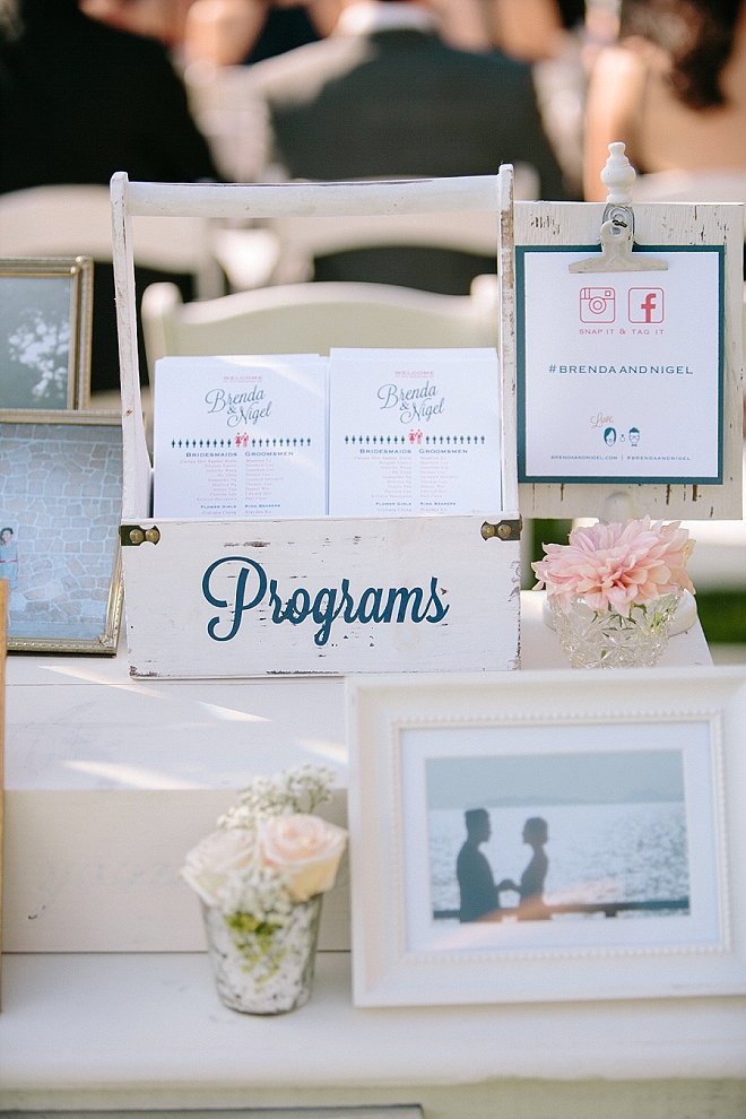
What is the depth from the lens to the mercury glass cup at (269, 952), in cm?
133.2
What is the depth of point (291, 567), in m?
1.561
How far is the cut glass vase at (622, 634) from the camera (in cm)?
155.5
